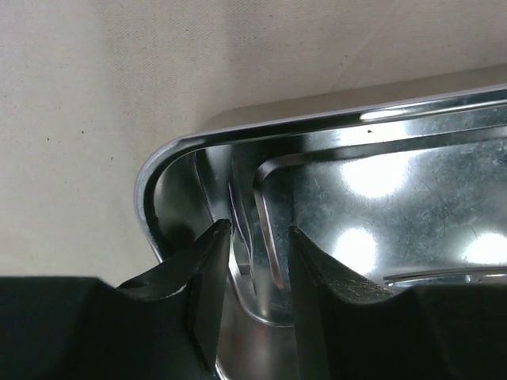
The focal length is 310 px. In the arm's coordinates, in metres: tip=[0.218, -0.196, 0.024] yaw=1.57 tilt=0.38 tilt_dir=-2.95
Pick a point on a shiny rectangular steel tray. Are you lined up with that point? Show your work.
Shiny rectangular steel tray: at (390, 173)
Spot straight below the gripper: (258, 220)
Gap right in the picture ≈ 0.059 m
Gap up in the picture ≈ 0.031 m
Picture right, in the arm's axes = (cos(yaw), sin(yaw)) = (cos(1.57), sin(1.57)) = (0.001, 1.000)
Picture up, in the arm's axes = (-sin(yaw), cos(yaw)) = (-1.000, 0.001)
Move = gap right × picture right + gap up × picture up = 0.059 × (0.001, 1.000) + 0.031 × (-1.000, 0.001) = (-0.031, 0.059) m
Target = tip + move = (0.218, -0.196) + (-0.031, 0.059) = (0.187, -0.137) m
Length of the move = √((-0.031)² + 0.059²) = 0.067 m
Lined up (within 0.02 m)? 0.067 ≥ 0.02, so no
